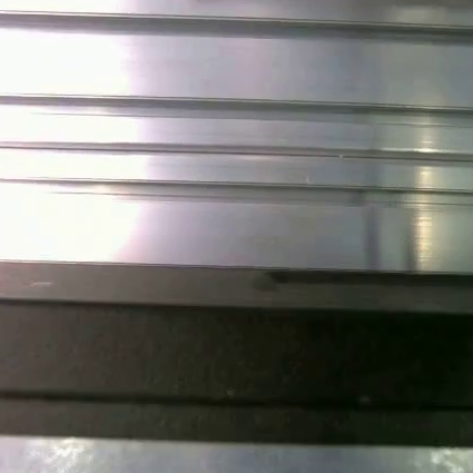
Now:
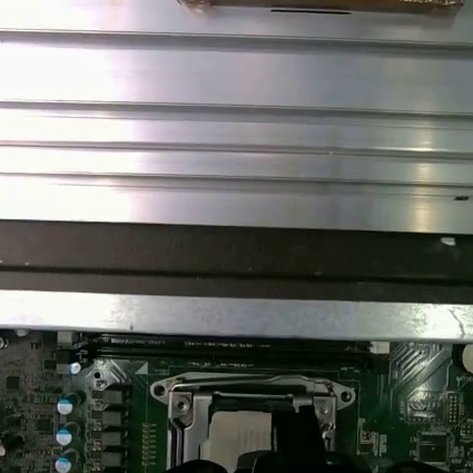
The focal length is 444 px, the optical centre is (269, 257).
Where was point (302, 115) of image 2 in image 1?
[307, 110]
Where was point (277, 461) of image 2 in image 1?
out of view
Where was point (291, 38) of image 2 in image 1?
[294, 21]
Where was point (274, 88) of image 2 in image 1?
[274, 79]
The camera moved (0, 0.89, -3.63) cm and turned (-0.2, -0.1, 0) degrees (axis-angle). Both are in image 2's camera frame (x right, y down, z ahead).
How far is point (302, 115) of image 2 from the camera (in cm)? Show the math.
Same point in image 1: (307, 110)
Lens distortion: small
With the camera's turn undone = (307, 110) rotated by (0.2, 0.1, 0) degrees = (308, 108)
Disparity in y = 108 - 115 = -7 px, too small to triangulate
Depth by eye: about 24.8 cm
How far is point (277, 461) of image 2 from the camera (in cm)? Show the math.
Same point in image 1: out of view, so can't triangulate
Depth by eye: about 10.9 cm
